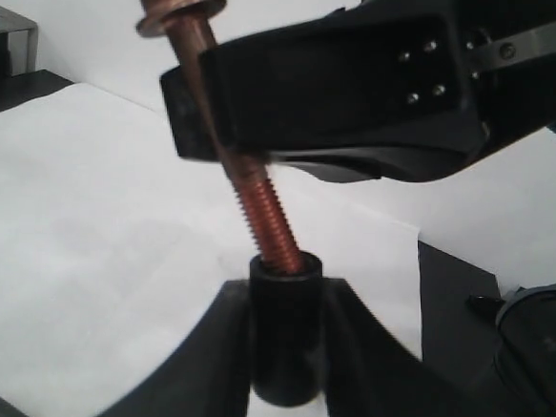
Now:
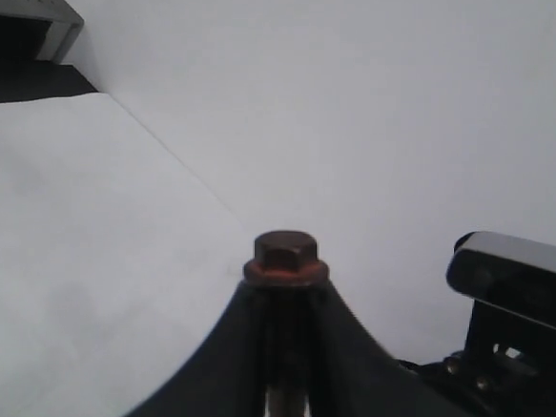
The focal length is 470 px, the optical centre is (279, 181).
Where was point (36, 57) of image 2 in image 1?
[12, 74]
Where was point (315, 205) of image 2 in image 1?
hidden
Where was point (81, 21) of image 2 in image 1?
[34, 24]
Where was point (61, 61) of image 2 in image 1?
[34, 69]
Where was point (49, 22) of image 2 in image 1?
[4, 34]
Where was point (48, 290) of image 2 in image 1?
[77, 253]
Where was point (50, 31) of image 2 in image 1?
[10, 44]
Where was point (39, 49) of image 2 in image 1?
[10, 65]
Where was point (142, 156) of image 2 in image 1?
[134, 126]
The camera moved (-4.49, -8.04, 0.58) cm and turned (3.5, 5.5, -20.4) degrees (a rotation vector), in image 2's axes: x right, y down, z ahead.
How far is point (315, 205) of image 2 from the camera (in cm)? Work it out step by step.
In image 1: hidden, so can't triangulate
Estimated depth ≈ 61.8 cm
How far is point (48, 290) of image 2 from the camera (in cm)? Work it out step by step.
In image 1: (77, 253)
Lens distortion: small
With the camera's turn undone = (77, 253) rotated by (-3.5, -5.5, 20.4) degrees = (2, 199)
Shift in y = 199 - 290 = -91 px
Pixels from centre = 199 - 181 = 18 px
Depth = (focal length × move down - pixels from centre × move ahead) / shift = (470 × (-8.04) - 18 × 0.58) / (-91) = (-3778.8 - 10.44) / (-91) = -3789.24 / (-91) = 41.6 cm
